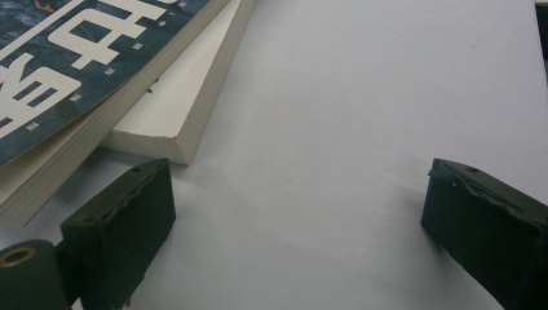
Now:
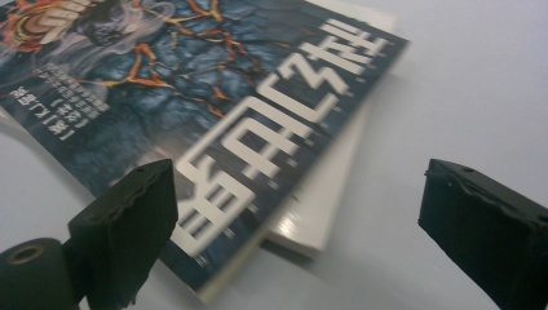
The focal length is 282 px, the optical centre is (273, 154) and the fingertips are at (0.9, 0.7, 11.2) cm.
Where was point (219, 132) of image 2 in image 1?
[45, 27]
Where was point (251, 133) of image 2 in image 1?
[88, 23]
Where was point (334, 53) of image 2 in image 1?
out of view
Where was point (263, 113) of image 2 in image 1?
[107, 2]
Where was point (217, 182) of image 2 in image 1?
[34, 79]
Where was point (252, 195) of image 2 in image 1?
[78, 85]
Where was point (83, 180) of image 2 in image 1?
out of view
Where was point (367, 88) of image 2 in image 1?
out of view
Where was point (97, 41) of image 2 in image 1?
out of view
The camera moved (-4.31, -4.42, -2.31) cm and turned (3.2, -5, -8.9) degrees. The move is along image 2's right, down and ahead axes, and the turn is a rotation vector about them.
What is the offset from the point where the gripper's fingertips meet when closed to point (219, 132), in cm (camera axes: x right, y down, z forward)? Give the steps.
In image 1: (45, 27)
Lens distortion: small
With the camera's turn undone = (45, 27) rotated by (-3.2, 5, 8.9) degrees = (107, 23)
Parallax in x = 107 − 219 = -112 px
Pixels from centre = 107 − 273 = -166 px
Depth = (focal length × move right − pixels from centre × move ahead) / parallax = (282 × (-4.31) − (-166) × (-2.31)) / (-112) = (-1215.42 − 383.46) / (-112) = -1598.88 / (-112) = 14.3 cm
Right of the camera = (x − centre x) × depth / focal length = (219 − 273) × 14.3 / 282 = -2.7 cm
Down from the camera = (y − centre y) × depth / focal length = (132 − 154) × 14.3 / 282 = -1.1 cm
Offset = (right, down, depth) − fingertips = (-2.7, -1.1, 14.3) − (0.9, 0.7, 11.2) = (-3.6, -1.8, 3.1) cm
If I closed now, would that point be between the fingertips? no
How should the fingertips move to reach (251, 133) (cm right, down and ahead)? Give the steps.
In image 1: (88, 23)
Lens distortion: small
With the camera's turn undone = (88, 23) rotated by (-3.2, 5, 8.9) degrees = (145, 24)
Parallax in y = 24 − 133 = -109 px
Pixels from centre = 24 − 154 = -130 px
Depth = (focal length × move down − pixels from centre × move ahead) / parallax = (282 × (-4.42) − (-130) × (-2.31)) / (-109) = (-1246.44 − 300.3) / (-109) = -1546.74 / (-109) = 14.2 cm
Right of the camera = (x − centre x) × depth / focal length = (251 − 273) × 14.2 / 282 = -1.1 cm
Down from the camera = (y − centre y) × depth / focal length = (133 − 154) × 14.2 / 282 = -1.1 cm
Offset = (right, down, depth) − fingertips = (-1.1, -1.1, 14.2) − (0.9, 0.7, 11.2) = (-2.0, -1.8, 3.0) cm
If I closed now, would that point be between the fingertips? no
